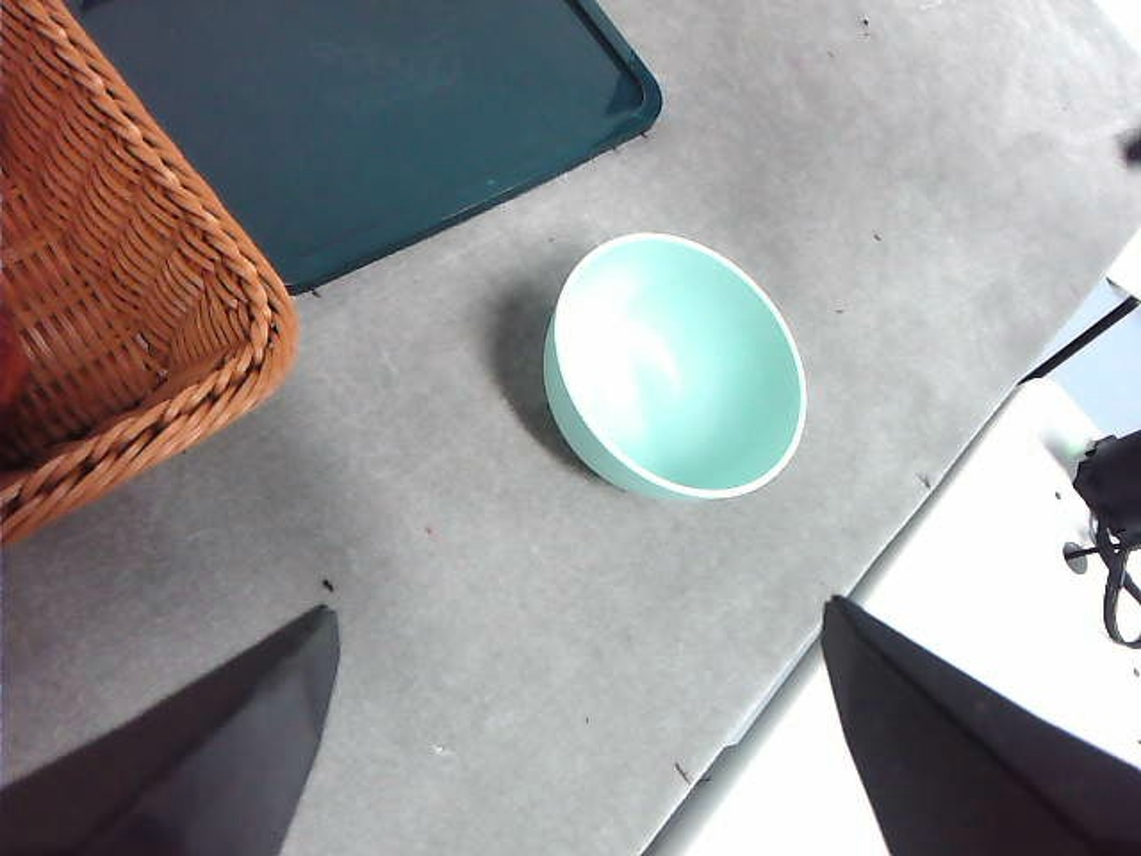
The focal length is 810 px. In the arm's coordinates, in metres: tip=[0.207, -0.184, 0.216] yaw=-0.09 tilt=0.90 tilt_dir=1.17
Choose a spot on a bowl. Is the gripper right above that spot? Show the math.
Bowl: pixel (676, 366)
Where the gripper would land: (387, 756)
Error right in the picture ≈ 0.122 m
Error up in the picture ≈ 0.185 m
Picture right, in the arm's axes = (cos(yaw), sin(yaw)) = (cos(-0.09), sin(-0.09)) = (0.996, -0.090)
Picture up, in the arm's axes = (-sin(yaw), cos(yaw)) = (0.090, 0.996)
Move = error right × picture right + error up × picture up = 0.122 × (0.996, -0.090) + 0.185 × (0.090, 0.996) = (0.138, 0.173) m
Target = tip + move = (0.207, -0.184) + (0.138, 0.173) = (0.345, -0.011) m
Length of the move = √(0.138² + 0.173²) = 0.221 m
Lined up (within 0.02 m)? 0.221 ≥ 0.02, so no
